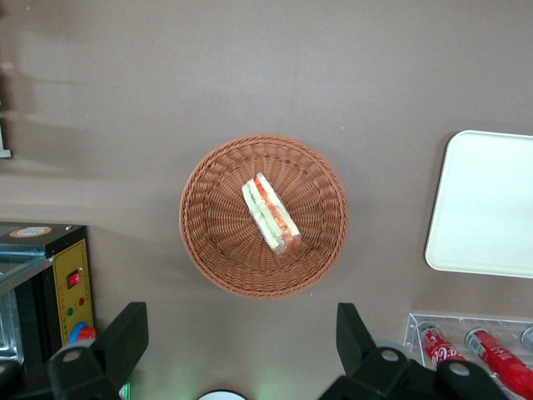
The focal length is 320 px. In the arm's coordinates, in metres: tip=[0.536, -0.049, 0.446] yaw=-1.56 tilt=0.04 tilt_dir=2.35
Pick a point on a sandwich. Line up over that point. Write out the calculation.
Sandwich: pixel (270, 215)
Going straight down, the gripper lands at: (266, 190)
Offset right in the picture ≈ 0.006 m
Offset up in the picture ≈ -0.031 m
Picture right, in the arm's axes = (cos(yaw), sin(yaw)) = (cos(-1.56), sin(-1.56)) = (0.011, -1.000)
Picture up, in the arm's axes = (-sin(yaw), cos(yaw)) = (1.000, 0.011)
Move = offset right · picture right + offset up · picture up = 0.006 · (0.011, -1.000) + (-0.031) · (1.000, 0.011) = (-0.031, -0.006) m
New position = tip + move = (0.536, -0.049) + (-0.031, -0.006) = (0.505, -0.055) m
Distance to move = √((-0.031)² + (-0.006)²) = 0.032 m
Lined up already (within 0.02 m)? 0.032 ≥ 0.02, so no
